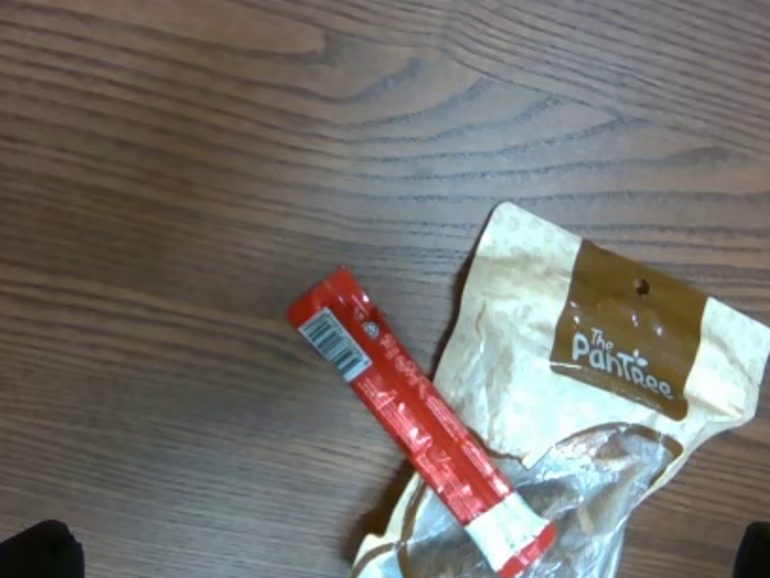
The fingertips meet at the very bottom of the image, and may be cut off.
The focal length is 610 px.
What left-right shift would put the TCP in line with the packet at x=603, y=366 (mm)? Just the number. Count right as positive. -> 88
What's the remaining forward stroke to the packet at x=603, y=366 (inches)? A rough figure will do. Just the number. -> 6
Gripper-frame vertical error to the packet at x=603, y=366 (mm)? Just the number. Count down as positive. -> 53
